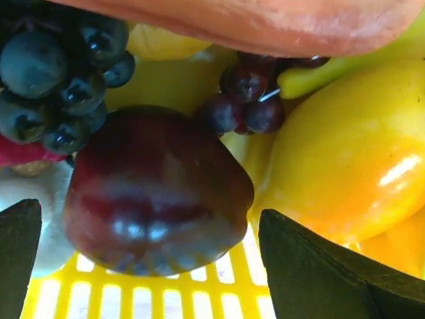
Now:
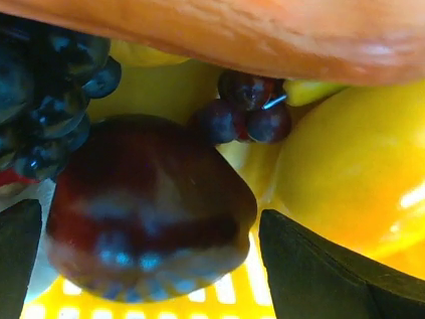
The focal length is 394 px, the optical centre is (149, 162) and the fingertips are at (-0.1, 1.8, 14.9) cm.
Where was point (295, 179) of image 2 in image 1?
[288, 166]
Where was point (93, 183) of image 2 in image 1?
[109, 161]
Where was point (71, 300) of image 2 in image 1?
[84, 276]
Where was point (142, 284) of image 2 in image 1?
[150, 254]
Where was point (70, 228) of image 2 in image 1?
[87, 203]
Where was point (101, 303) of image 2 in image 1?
[112, 277]
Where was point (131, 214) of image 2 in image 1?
[142, 188]
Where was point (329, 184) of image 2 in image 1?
[316, 167]
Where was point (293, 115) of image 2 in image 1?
[286, 107]
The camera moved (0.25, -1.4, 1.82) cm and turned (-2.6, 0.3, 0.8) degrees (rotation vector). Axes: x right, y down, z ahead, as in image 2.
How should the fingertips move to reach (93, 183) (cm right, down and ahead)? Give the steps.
In image 1: (109, 161)
Lens distortion: small
Corrected for the turn = (109, 161) rotated by (2.6, -0.3, -0.8) degrees = (107, 144)
Shift in y = 144 - 183 = -39 px
Pixels from centre = 144 - 162 = -18 px
Depth = (focal length * move down - pixels from centre * move ahead) / shift = (394 * (-1.4) - (-18) * 1.82) / (-39) = (-551.6 - (-32.76)) / (-39) = -518.84 / (-39) = 13.3 cm
Right of the camera = (x - centre x) * depth / focal length = (93 - 149) * 13.3 / 394 = -1.9 cm
Down from the camera = (y - centre y) * depth / focal length = (183 - 162) * 13.3 / 394 = 0.7 cm
From the fingertips = (right, down, depth) - fingertips = (-1.9, 0.7, 13.3) - (-0.1, 1.8, 14.9) = (-1.8, -1.1, -1.6) cm
Would the fingertips close on that exact spot? no
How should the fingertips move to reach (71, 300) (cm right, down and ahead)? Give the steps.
In image 1: (84, 276)
Lens distortion: small
Corrected for the turn = (84, 276) rotated by (2.6, -0.3, -0.8) degrees = (84, 258)
Shift in y = 258 - 300 = -42 px
Pixels from centre = 258 - 162 = 96 px
Depth = (focal length * move down - pixels from centre * move ahead) / shift = (394 * (-1.4) - 96 * 1.82) / (-42) = (-551.6 - 174.72) / (-42) = -726.32 / (-42) = 17.3 cm
Right of the camera = (x - centre x) * depth / focal length = (71 - 149) * 17.3 / 394 = -3.4 cm
Down from the camera = (y - centre y) * depth / focal length = (300 - 162) * 17.3 / 394 = 6.1 cm
From the fingertips = (right, down, depth) - fingertips = (-3.4, 6.1, 17.3) - (-0.1, 1.8, 14.9) = (-3.3, 4.3, 2.4) cm
Would the fingertips close on that exact spot? no
